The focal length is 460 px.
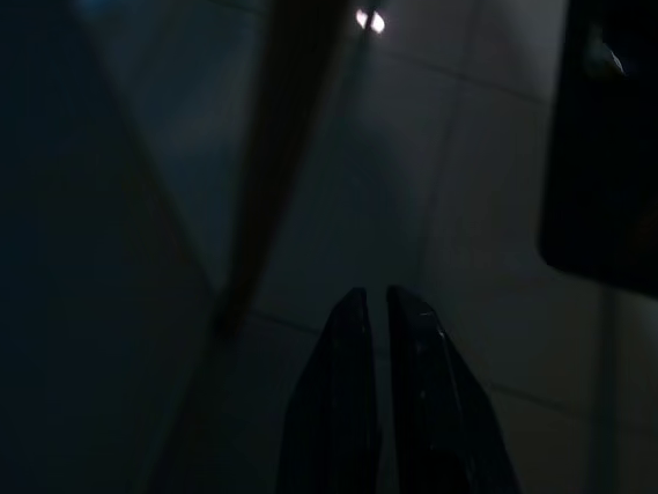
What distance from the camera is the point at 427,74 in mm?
949

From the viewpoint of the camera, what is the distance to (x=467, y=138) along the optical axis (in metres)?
0.901

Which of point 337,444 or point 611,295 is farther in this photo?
point 611,295

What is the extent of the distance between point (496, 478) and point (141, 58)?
3.288 feet

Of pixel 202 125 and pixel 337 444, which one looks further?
pixel 202 125

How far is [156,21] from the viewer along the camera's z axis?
0.938 m

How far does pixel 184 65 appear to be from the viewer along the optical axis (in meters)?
0.905

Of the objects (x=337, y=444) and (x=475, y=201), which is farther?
(x=475, y=201)

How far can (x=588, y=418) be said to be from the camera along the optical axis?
0.747 metres

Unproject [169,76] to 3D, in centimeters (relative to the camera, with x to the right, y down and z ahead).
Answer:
(-30.4, -32.5, 89.2)

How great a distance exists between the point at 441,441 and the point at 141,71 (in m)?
0.974

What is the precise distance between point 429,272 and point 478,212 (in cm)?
15.5

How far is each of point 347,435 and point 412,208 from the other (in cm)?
79.0

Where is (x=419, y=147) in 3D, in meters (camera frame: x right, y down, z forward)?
(0.174, -0.190, 0.886)

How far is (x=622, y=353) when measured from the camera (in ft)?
2.567

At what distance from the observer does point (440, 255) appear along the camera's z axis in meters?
0.814

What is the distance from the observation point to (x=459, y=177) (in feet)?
2.855

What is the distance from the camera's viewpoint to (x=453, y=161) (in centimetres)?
88.1

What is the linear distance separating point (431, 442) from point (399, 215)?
778mm

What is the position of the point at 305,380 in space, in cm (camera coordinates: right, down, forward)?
(-0.4, 2.4, 8.2)

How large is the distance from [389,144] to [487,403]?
0.844m
